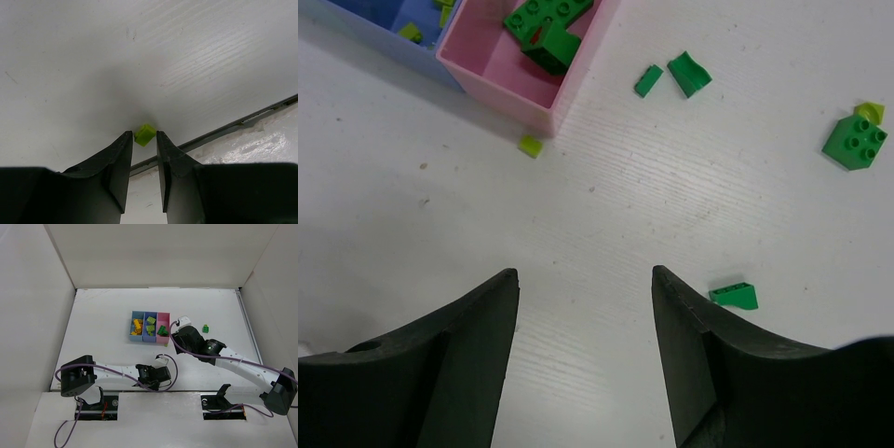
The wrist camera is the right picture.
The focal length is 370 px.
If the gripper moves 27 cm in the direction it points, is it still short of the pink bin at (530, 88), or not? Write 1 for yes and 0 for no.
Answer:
0
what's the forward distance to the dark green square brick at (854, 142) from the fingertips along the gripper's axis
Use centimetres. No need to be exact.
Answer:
15 cm in the pointing direction.
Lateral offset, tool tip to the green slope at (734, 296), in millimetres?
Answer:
About 112 mm to the right.
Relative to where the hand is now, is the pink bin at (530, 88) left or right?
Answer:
Confirmed: left.
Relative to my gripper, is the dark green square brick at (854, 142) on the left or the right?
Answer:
The answer is right.
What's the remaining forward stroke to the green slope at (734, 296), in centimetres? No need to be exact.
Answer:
6 cm ahead.
